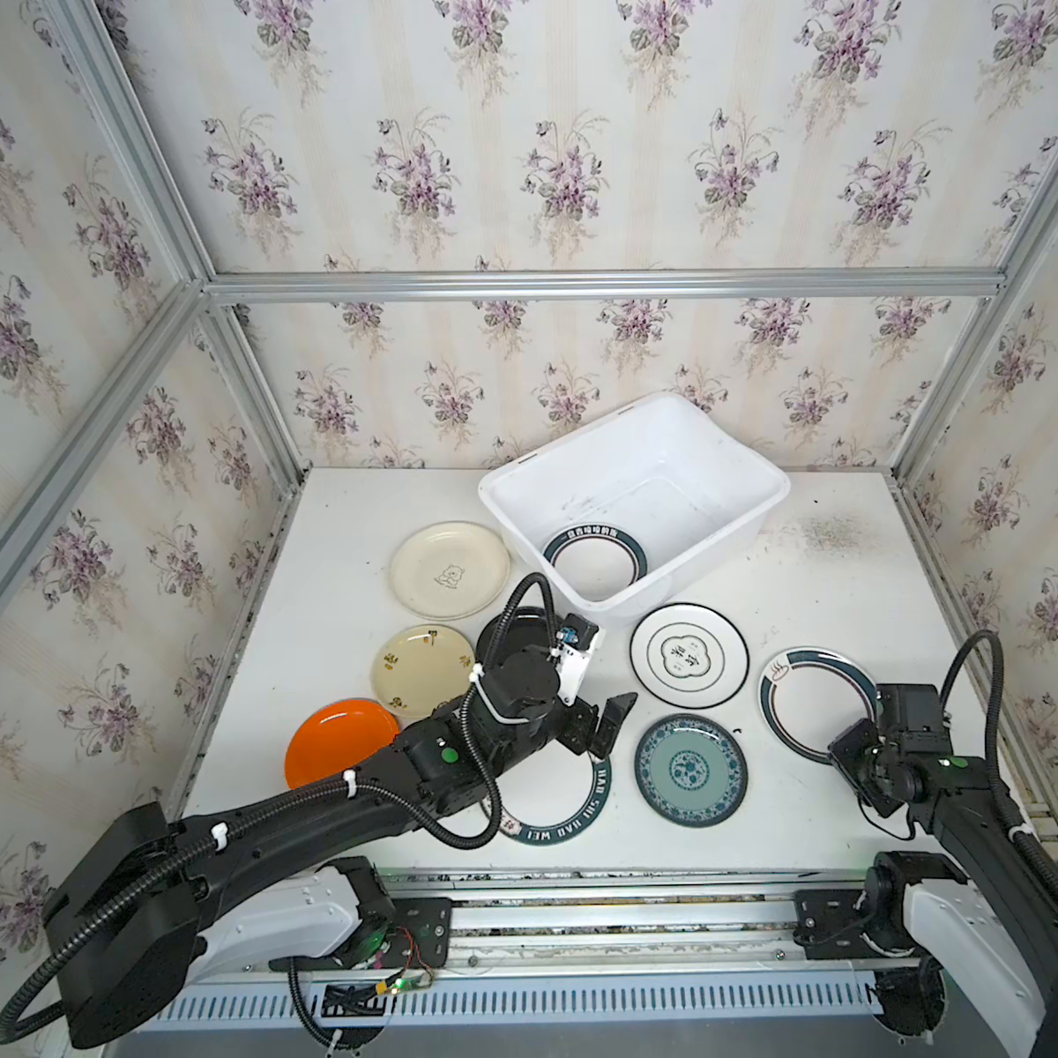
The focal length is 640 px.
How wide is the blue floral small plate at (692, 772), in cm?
14.2
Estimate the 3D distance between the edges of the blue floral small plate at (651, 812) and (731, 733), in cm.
15.3
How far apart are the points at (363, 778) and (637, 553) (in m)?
0.650
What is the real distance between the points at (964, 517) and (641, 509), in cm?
56.1
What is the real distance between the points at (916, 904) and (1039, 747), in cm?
46.9
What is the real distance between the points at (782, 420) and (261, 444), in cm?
96.3
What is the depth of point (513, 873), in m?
0.809
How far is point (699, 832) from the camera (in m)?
0.811
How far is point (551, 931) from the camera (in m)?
0.755
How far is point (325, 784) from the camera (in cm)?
51.0
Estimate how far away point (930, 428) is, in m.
1.201
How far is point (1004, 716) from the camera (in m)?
0.979
